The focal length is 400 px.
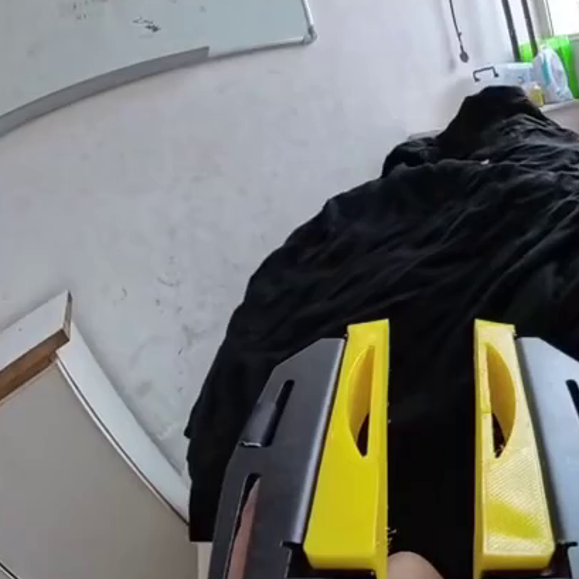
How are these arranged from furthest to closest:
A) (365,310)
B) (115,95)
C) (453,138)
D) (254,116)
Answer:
(254,116) > (115,95) > (453,138) > (365,310)

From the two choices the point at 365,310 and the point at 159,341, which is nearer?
the point at 365,310

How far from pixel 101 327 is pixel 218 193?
1.379 feet

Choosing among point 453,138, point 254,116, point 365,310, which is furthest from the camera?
point 254,116

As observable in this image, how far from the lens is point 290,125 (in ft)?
3.54

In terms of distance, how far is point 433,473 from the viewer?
189 mm

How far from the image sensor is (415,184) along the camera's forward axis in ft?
1.20

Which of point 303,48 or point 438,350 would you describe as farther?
point 303,48

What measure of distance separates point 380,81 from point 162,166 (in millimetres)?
736

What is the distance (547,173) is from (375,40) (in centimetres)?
116.6

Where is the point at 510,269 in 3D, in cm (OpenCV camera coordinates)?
(12.7, -1.3, 20.6)

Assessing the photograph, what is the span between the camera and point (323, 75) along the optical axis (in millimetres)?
1102

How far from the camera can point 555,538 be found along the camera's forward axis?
0.161 feet

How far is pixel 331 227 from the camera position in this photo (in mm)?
414

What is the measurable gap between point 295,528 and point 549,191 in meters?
0.27

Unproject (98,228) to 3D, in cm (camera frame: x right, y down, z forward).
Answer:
(-43.8, -13.4, 88.6)

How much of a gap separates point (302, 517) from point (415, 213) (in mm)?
313

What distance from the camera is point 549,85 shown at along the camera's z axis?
1228 millimetres

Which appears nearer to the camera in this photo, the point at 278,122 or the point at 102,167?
the point at 102,167

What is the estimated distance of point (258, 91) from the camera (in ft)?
3.35

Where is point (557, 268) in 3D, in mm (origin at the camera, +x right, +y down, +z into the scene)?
(148, -14, 188)

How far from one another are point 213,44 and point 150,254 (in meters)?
0.53

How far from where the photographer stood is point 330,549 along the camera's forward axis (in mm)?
61
